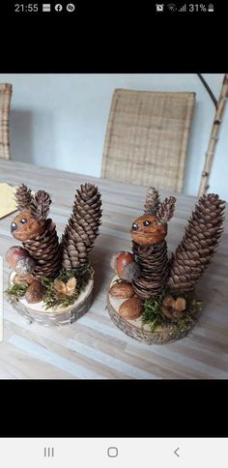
Looking at the pine cone tail at (197, 243), how wide is it? -> 3.9 cm.
how long is the thing, the pine cone tail at (197, 243) -> 11.6 cm.
